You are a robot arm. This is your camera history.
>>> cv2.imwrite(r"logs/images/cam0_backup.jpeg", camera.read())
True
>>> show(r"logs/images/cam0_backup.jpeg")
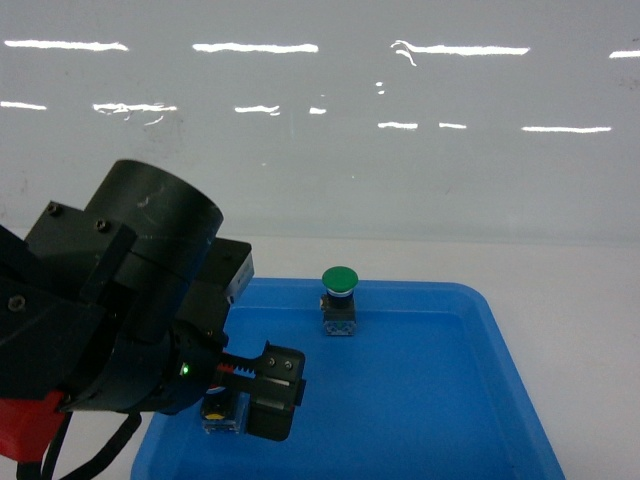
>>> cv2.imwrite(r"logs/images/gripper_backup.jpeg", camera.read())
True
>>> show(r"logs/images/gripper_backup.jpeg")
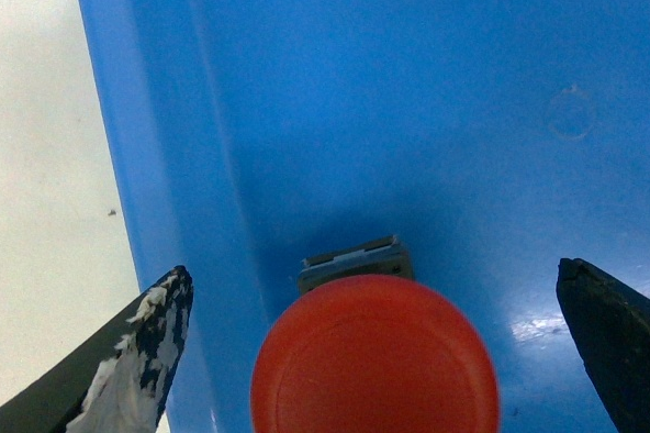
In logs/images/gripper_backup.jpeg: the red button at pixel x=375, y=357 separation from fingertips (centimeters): 3
